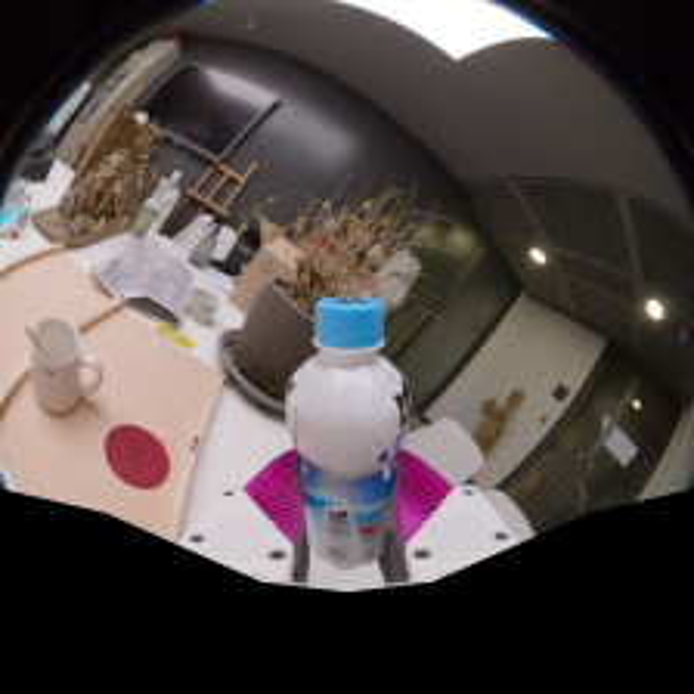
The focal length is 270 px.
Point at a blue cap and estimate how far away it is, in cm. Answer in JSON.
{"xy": [351, 320], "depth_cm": 9.5}
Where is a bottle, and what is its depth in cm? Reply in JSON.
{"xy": [348, 435], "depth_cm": 9.4}
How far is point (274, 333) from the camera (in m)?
0.481
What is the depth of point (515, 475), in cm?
254.5
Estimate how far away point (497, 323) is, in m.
3.769
